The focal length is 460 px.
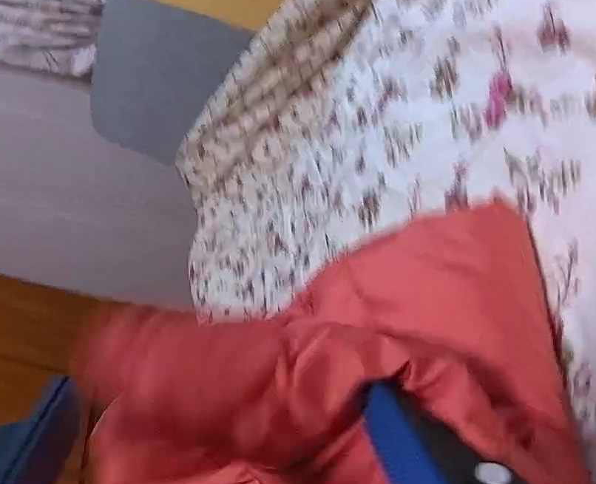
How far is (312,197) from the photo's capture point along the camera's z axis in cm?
56.5

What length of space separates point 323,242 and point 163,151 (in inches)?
30.20

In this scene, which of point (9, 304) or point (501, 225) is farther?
point (9, 304)

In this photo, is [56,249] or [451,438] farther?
[56,249]

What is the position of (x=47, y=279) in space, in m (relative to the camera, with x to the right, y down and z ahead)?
(-1.079, 0.158, 1.748)

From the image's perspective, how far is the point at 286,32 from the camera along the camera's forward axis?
76.9 cm

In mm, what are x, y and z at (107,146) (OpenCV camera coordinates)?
(-611, -320, 1363)

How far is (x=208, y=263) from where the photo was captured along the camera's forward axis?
845 mm

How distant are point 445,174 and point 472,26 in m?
0.09

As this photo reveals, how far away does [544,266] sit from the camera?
0.18 metres

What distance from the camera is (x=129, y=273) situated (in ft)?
5.87

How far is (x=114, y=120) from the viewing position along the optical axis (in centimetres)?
100.5

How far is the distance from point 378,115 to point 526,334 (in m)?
0.23

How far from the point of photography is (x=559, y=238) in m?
0.17

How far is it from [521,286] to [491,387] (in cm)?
4.1

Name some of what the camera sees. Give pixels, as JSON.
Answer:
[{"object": "floral-quilted bed", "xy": [588, 31]}]

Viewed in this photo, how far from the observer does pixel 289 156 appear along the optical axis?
0.91 metres

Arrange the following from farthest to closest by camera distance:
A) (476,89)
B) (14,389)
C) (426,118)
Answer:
(14,389), (426,118), (476,89)
